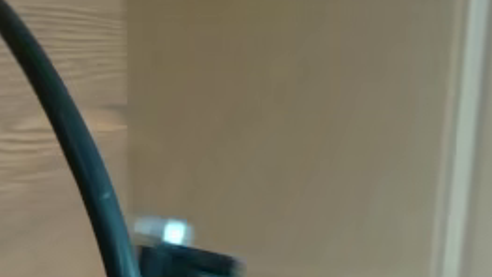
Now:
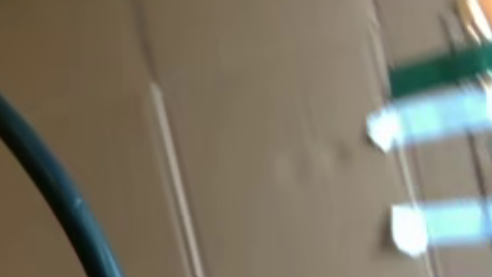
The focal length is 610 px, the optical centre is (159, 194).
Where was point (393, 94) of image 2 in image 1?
out of view
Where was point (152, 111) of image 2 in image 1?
[467, 3]
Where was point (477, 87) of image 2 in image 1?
out of view
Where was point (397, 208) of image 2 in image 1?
out of view
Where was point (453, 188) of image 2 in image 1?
out of view
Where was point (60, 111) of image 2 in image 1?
out of view
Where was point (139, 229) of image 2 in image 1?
[398, 144]
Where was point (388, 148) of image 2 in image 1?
out of view
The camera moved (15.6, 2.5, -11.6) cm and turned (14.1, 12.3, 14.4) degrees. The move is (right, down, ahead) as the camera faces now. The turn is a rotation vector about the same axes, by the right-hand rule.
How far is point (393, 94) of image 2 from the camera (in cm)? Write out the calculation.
In image 1: out of view, so can't triangulate
Depth ≈ 80.5 cm
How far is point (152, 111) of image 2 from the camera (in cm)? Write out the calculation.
In image 1: (467, 3)
Lens distortion: small
Corrected for the turn = (467, 3) rotated by (-14.1, -12.3, -14.4) degrees = (275, 120)
Parallax in x = 275 − 152 = 123 px
Pixels from centre = 275 − 159 = 116 px
Depth = (focal length × move right − pixels from centre × move ahead) ÷ parallax = (610 × 15.6 − 116 × (-11.6)) ÷ 123 = (9516 − (-1345.6)) ÷ 123 = 10861.6 ÷ 123 = 88.3 cm
